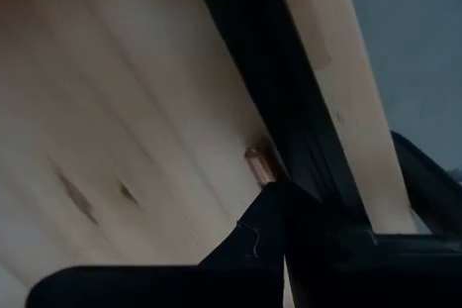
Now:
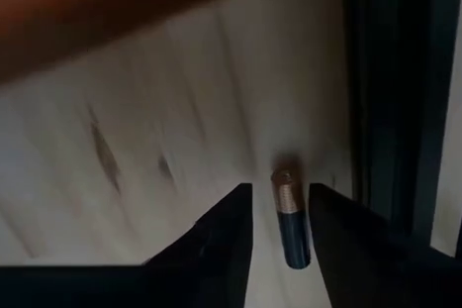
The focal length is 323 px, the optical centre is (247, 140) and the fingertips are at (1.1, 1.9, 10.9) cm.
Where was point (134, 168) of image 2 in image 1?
[102, 200]
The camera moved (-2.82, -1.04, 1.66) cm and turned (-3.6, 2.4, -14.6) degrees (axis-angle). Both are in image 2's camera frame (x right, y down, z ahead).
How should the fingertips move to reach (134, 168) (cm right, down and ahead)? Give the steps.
Match in image 1: (102, 200)
Lens distortion: small
Corrected for the turn = (102, 200) rotated by (3.6, -2.4, 14.6) degrees = (78, 140)
Parallax in x = 78 - 134 = -56 px
Pixels from centre = 78 - 247 = -169 px
Depth = (focal length * move right - pixels from centre * move ahead) / parallax = (323 * (-2.82) - (-169) * 1.66) / (-56) = (-910.86 - (-280.54)) / (-56) = -630.32 / (-56) = 11.3 cm
Right of the camera = (x - centre x) * depth / focal length = (134 - 247) * 11.3 / 323 = -4.0 cm
Down from the camera = (y - centre y) * depth / focal length = (168 - 140) * 11.3 / 323 = 1.0 cm
From the fingertips = (right, down, depth) - fingertips = (-4.0, 1.0, 11.3) - (1.1, 1.9, 10.9) = (-5.1, -0.9, 0.4) cm
Would the fingertips close on that exact spot? no
